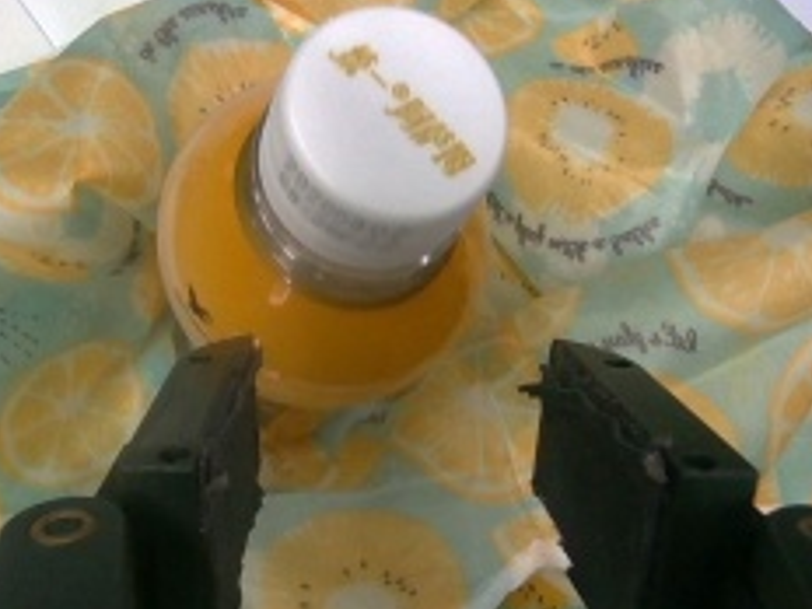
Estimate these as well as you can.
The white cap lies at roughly 9.1 cm from the camera.
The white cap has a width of 2.7 cm.
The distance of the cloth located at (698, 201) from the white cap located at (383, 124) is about 14.6 cm.
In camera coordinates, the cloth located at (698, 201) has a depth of 20.3 cm.
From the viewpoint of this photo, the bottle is 8.9 cm away.
